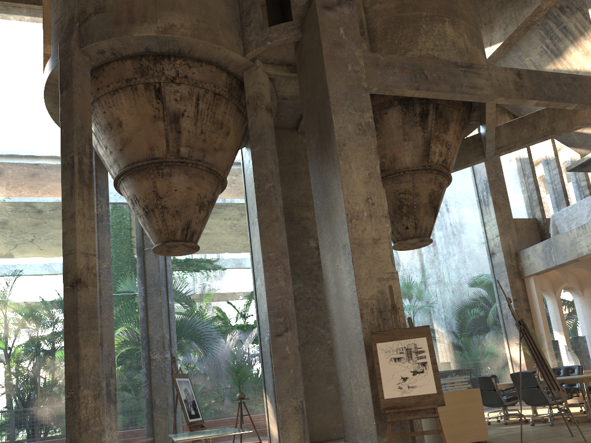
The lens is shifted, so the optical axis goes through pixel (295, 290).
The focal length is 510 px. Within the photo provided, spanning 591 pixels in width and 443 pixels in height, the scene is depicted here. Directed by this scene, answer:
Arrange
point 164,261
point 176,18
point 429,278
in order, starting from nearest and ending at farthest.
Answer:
point 176,18 → point 164,261 → point 429,278

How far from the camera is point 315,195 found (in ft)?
25.2

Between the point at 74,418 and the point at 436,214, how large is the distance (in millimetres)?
7474

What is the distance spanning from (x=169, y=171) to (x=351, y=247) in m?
3.62

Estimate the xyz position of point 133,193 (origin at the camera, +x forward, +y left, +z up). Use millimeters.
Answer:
(8582, 2739, 1634)

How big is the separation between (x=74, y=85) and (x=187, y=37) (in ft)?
5.99

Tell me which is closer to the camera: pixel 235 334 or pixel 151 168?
pixel 151 168

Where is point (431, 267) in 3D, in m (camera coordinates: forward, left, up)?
(55.19, -14.79, 2.41)

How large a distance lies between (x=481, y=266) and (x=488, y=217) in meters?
46.0

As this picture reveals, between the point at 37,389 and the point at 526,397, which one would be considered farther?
the point at 37,389

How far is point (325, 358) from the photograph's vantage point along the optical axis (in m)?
10.1

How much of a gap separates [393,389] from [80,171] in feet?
17.1

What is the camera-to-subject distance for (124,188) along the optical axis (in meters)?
8.70

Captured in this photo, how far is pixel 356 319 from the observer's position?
6.45 metres

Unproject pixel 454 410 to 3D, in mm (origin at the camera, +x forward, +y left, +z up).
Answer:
(6838, -2144, -1624)

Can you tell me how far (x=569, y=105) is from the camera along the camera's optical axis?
9.63m

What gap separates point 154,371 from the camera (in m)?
10.9

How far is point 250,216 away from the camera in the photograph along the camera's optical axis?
10882 millimetres

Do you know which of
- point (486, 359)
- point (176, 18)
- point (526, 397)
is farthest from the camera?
point (486, 359)

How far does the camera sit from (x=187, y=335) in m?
40.9

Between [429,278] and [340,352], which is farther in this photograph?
[429,278]

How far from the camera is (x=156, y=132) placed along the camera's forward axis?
818 centimetres

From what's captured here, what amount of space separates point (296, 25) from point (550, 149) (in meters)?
10.4
